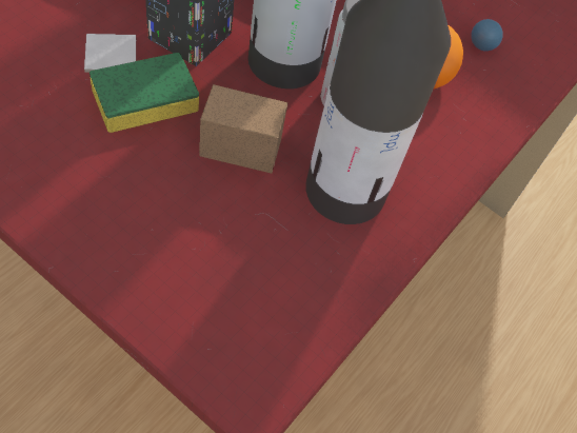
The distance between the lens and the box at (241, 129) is 72.1 cm.
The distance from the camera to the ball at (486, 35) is 88.4 cm.
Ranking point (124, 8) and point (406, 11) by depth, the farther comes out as point (124, 8).
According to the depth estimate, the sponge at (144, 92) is 77.1 cm from the camera.
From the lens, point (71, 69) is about 81.5 cm away.
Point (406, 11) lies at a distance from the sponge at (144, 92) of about 34.0 cm.
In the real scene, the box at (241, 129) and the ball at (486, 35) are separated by 36.5 cm, point to point.
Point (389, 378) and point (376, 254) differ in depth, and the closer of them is point (376, 254).
